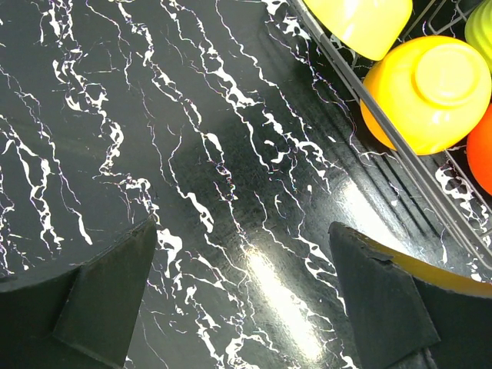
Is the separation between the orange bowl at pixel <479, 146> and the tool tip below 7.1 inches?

no

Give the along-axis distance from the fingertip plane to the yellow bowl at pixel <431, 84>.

roughly 5.5 inches

